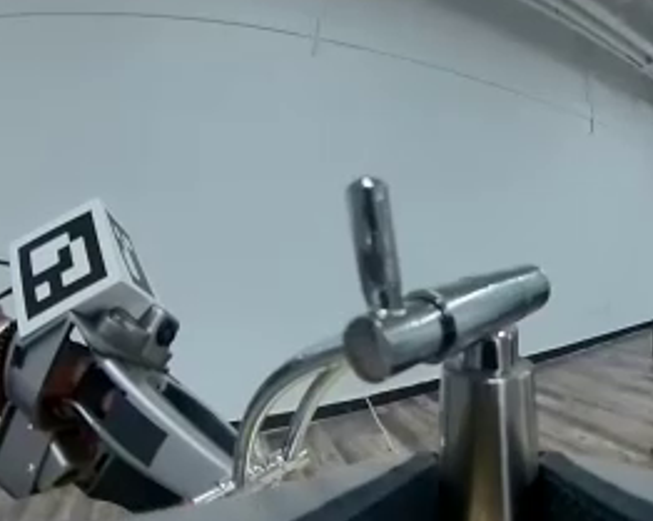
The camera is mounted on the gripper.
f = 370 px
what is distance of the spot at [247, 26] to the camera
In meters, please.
2.07
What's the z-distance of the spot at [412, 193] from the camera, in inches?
91
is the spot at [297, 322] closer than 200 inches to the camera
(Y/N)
Y.
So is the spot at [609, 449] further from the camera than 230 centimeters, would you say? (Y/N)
N.
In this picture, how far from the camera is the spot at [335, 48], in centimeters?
218
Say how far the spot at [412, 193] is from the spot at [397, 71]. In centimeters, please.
80
